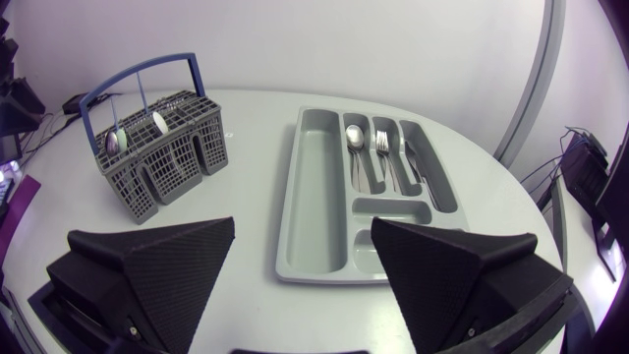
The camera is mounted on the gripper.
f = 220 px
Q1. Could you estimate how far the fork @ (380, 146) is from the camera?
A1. 465 mm

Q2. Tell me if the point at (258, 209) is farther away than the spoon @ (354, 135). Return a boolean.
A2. False

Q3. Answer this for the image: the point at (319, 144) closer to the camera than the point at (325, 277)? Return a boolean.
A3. False

